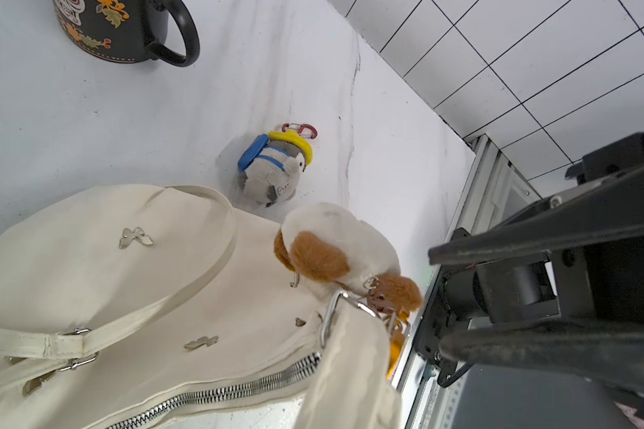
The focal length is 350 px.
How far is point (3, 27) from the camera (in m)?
0.326
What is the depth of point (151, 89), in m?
0.378
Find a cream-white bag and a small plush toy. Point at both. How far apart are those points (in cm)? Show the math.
Cream-white bag: at (137, 263), depth ≈ 31.2 cm
Small plush toy: at (273, 163), depth ≈ 36.5 cm
Difference across the image ≈ 14.4 cm
Depth difference = 36.5 - 31.2 = 5.3 cm
Total distance = √(difference across the image² + depth difference²) = √(14.4² + 5.3²) = 15.3 cm
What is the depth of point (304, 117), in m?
0.466
